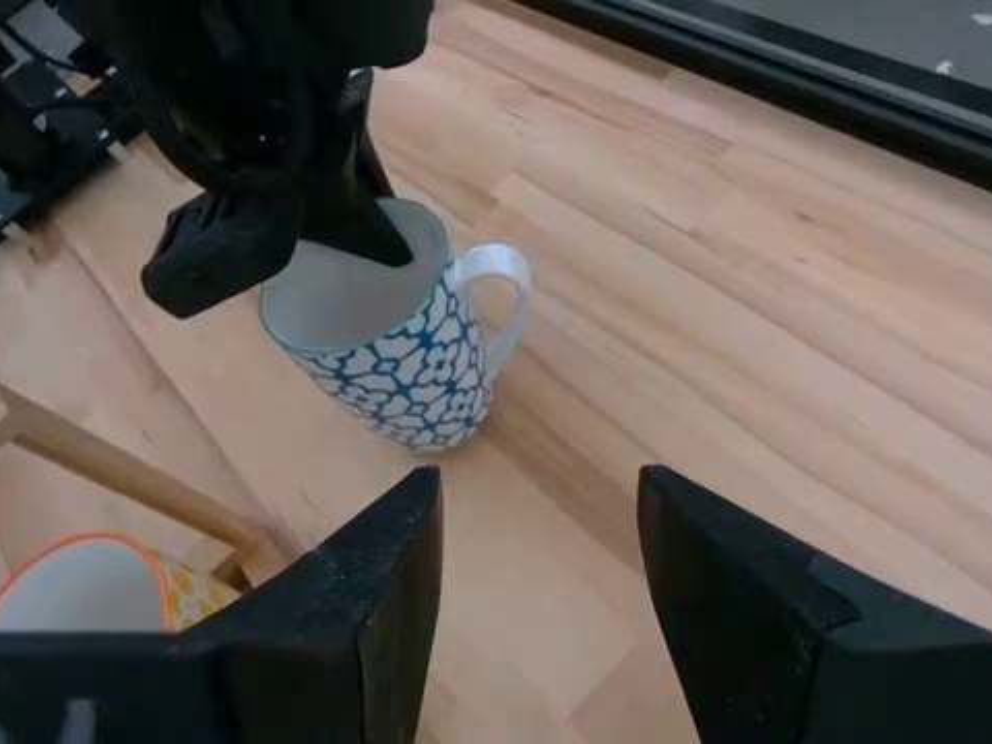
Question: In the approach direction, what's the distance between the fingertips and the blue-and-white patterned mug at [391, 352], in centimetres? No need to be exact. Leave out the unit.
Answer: 16

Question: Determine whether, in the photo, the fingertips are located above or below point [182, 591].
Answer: above

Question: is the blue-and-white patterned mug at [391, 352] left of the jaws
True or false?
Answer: true

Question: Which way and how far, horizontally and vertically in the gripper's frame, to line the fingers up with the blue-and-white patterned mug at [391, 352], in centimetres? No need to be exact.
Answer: left by 5, then down by 3

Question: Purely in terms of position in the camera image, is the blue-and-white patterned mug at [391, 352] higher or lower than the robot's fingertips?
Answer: higher

